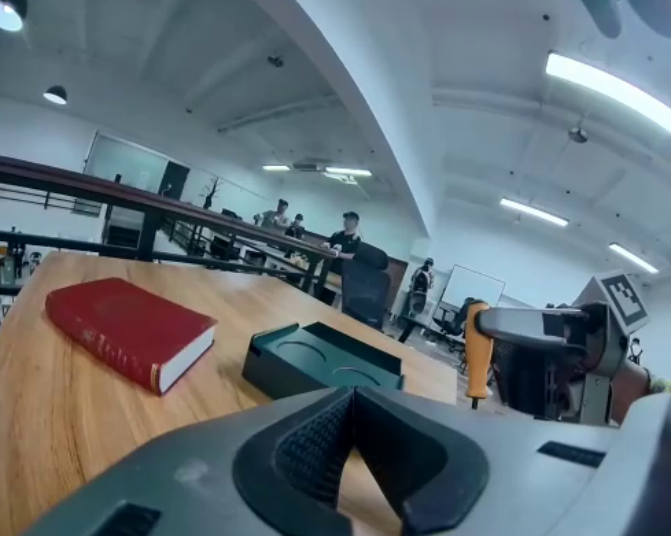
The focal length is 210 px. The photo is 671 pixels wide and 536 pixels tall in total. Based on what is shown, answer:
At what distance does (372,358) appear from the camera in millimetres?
474

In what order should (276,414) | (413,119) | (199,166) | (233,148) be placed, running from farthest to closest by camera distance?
(233,148) → (199,166) → (413,119) → (276,414)

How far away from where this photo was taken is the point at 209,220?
849 mm

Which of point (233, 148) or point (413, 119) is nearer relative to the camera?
point (413, 119)

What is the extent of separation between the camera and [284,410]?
0.075m

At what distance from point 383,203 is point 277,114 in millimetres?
3177

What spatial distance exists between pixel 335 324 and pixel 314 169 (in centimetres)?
497.6

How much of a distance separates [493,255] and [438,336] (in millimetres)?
2226

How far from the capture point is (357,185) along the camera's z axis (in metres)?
4.979

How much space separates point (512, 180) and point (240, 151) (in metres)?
6.514

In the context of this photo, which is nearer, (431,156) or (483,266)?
(431,156)

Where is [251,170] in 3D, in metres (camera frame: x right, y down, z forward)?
(-2.474, -2.896, 5.718)

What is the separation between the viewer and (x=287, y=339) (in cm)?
34.8

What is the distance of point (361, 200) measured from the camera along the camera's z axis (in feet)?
17.760

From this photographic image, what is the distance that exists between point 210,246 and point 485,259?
17.800 ft

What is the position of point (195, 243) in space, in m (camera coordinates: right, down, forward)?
(-2.513, -0.475, 3.385)

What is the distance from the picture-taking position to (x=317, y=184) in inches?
229.75

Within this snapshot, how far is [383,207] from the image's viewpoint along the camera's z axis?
517.5cm

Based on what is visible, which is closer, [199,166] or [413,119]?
[413,119]

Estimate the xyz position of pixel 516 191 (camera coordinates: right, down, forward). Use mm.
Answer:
(3405, -1545, 3067)

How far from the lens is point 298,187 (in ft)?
19.469

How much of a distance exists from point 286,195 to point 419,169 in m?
4.321

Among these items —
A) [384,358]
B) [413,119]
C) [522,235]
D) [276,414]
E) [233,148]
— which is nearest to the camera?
[276,414]
